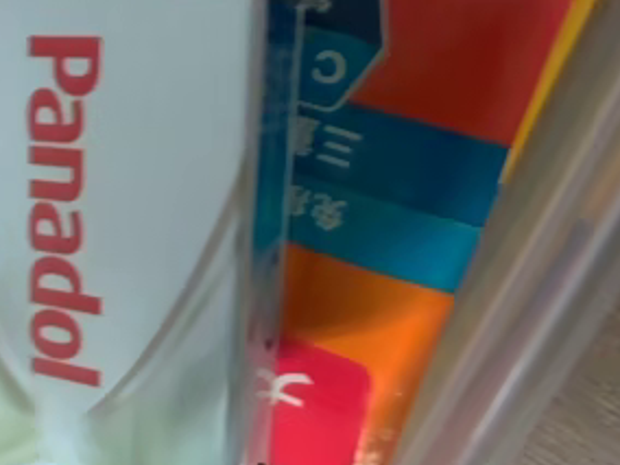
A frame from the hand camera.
Estimate how far from the lens point (84,422) is. -> About 3.9 in
Tell me the distance from the camera to point (245,426). -> About 3.9 in
Where along the depth axis is point (25,29), counting from the camera? -> About 3.4 in
How far from point (245,426) is point (99,14)? -> About 2.3 in
